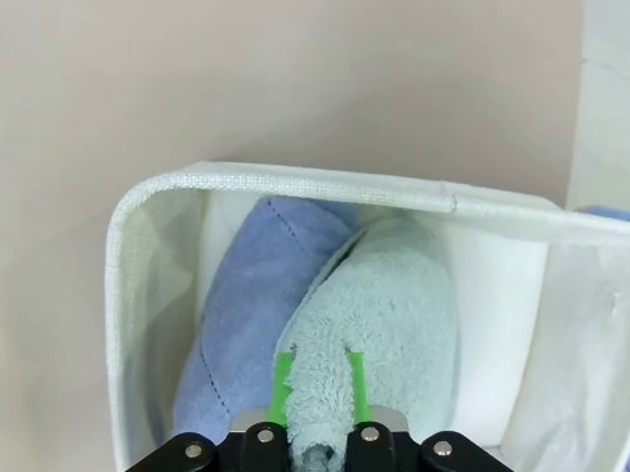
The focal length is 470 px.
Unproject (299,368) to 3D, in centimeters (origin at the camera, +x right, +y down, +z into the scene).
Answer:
(-0.4, 3.8, 13.1)

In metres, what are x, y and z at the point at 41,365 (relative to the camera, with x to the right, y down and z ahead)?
(-0.230, 0.107, 0.336)

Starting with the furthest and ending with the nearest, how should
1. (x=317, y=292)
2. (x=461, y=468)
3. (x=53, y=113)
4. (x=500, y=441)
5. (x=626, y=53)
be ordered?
1. (x=626, y=53)
2. (x=500, y=441)
3. (x=53, y=113)
4. (x=317, y=292)
5. (x=461, y=468)

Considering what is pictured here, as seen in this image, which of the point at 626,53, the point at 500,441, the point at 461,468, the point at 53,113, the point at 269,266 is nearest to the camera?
the point at 461,468

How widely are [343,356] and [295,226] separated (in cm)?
14.8

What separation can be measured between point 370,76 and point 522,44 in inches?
4.69

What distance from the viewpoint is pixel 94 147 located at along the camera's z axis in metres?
0.308

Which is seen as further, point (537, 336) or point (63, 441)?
point (63, 441)

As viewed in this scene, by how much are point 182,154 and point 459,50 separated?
0.207m

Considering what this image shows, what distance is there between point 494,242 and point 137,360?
0.247m

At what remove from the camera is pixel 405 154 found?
315mm

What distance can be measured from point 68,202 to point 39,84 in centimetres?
9.5

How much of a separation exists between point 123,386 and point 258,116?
19.4 cm

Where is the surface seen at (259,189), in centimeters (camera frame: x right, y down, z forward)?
(-2.1, -1.8, 17.5)

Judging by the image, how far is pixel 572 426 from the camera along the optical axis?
26.8 centimetres

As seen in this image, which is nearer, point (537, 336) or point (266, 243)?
point (266, 243)

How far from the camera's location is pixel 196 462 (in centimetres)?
9.4

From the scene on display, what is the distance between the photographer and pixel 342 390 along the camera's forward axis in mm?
123

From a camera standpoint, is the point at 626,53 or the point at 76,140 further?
the point at 626,53

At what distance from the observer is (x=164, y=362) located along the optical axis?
0.854 ft

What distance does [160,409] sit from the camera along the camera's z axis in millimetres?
252

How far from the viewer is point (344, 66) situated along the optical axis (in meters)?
0.303

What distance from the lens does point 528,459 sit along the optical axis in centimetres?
30.3
